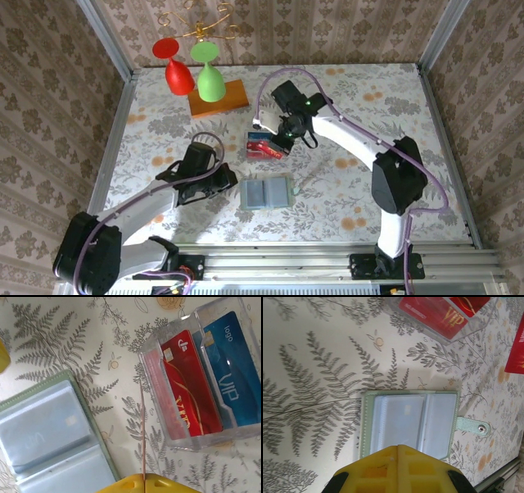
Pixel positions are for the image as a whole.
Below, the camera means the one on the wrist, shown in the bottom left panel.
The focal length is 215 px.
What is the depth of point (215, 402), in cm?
16.6
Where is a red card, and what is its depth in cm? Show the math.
Location: (192, 390)
Edges: (173, 337), (206, 434)
Span in pixels = √((206 - 173)² + (434 - 337)²) = 102 px
Real span ≈ 8.4 cm
Depth = focal length × real span / span in pixels = 215 × 8.4 / 102 = 17.7 cm
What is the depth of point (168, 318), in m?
0.22
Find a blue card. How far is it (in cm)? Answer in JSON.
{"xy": [236, 372], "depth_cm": 16.1}
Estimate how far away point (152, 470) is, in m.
0.21
